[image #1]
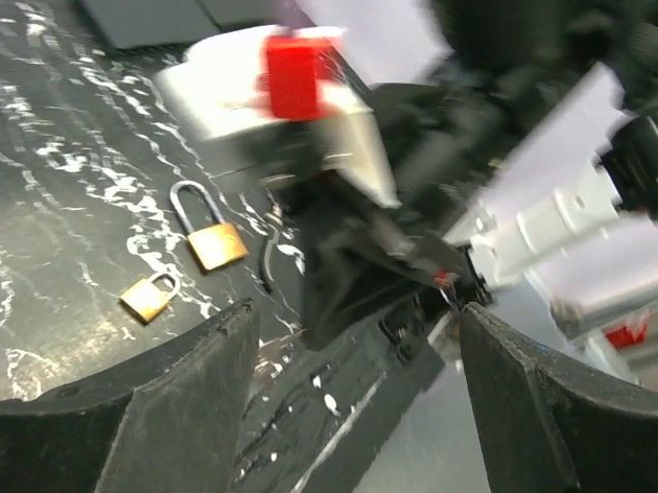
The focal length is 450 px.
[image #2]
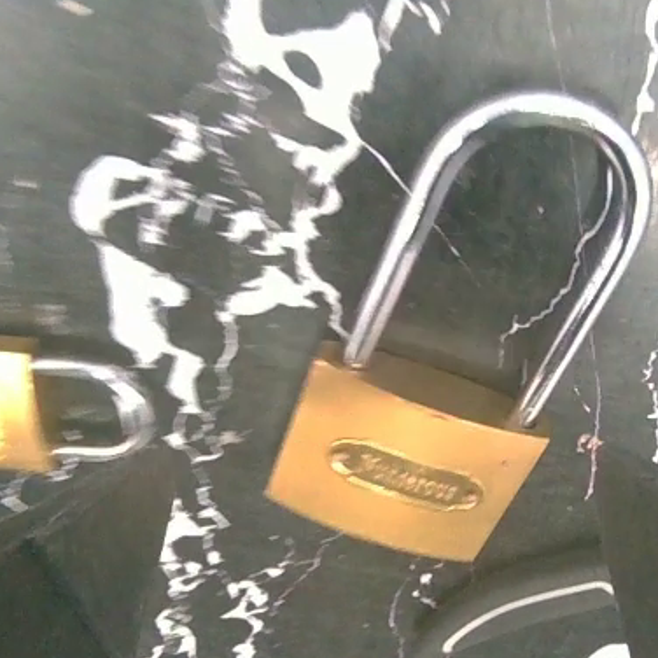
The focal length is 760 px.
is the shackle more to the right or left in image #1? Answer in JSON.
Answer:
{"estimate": "left"}
